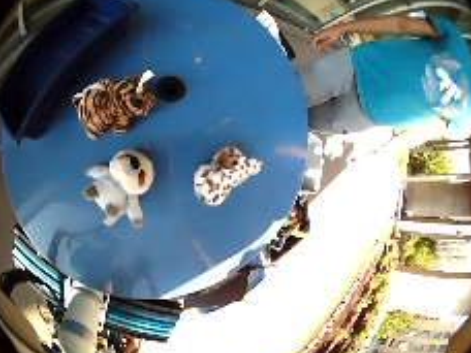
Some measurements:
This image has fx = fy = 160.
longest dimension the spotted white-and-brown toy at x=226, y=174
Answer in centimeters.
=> 13.5 centimetres
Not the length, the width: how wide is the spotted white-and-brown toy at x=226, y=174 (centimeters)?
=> 9.0 centimetres
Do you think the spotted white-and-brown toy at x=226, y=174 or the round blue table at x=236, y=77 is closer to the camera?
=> The spotted white-and-brown toy
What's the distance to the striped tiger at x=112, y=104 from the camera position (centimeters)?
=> 22.4 centimetres
